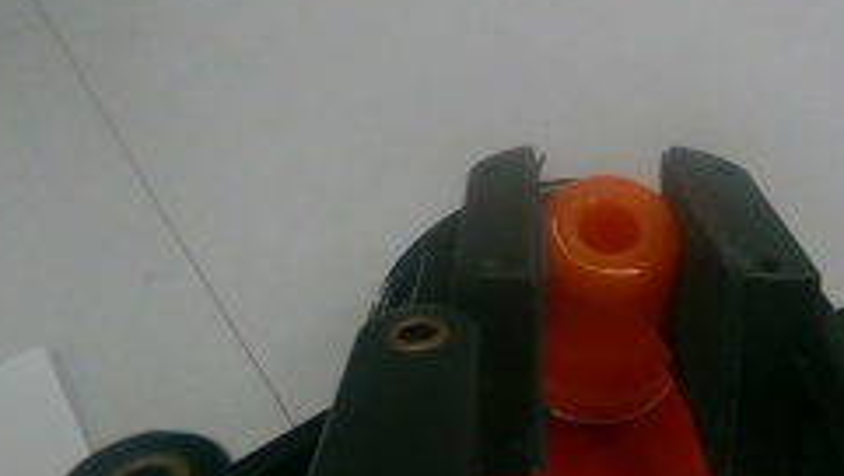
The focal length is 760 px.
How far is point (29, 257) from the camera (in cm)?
14.4
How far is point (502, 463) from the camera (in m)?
0.08
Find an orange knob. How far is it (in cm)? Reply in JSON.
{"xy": [611, 222], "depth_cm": 9.5}
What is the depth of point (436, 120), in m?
0.17
